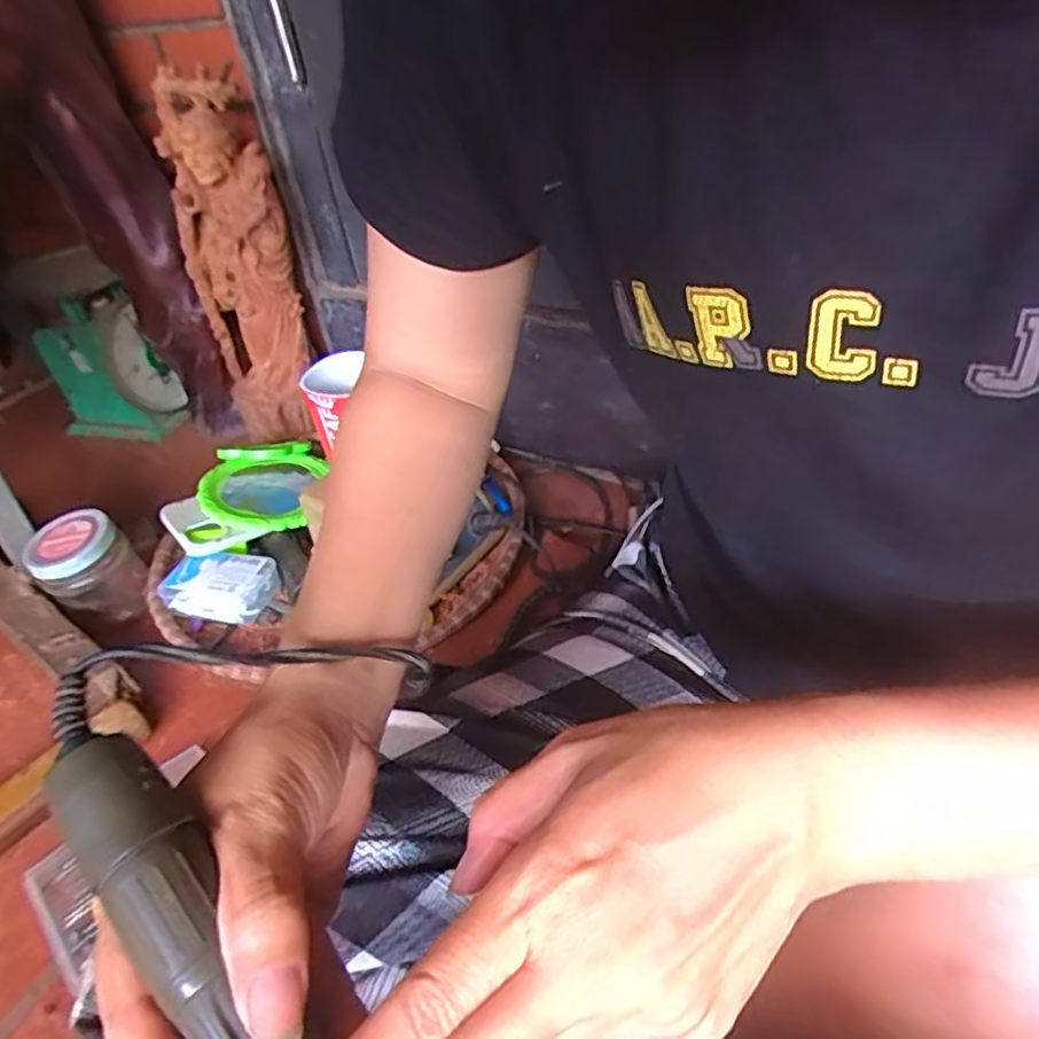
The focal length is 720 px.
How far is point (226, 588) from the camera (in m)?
0.60
